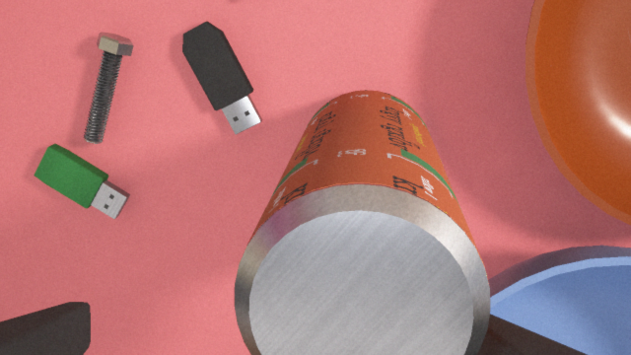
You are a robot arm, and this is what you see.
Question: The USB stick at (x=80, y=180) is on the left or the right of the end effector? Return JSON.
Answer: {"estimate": "left"}

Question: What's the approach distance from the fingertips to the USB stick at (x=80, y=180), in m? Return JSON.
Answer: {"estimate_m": 0.097}

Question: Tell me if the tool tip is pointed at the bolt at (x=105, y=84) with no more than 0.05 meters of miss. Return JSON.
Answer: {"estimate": false}

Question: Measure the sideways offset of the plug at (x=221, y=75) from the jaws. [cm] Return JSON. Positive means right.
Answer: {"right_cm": -2.7}

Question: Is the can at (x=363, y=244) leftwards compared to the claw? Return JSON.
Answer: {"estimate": false}

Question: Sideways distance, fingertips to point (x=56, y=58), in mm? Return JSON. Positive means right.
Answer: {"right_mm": -96}

